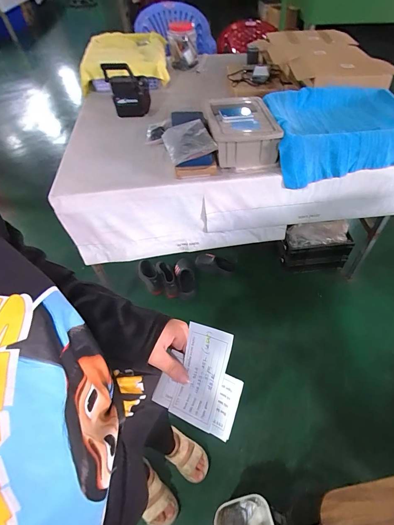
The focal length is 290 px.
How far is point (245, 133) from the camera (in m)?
0.942
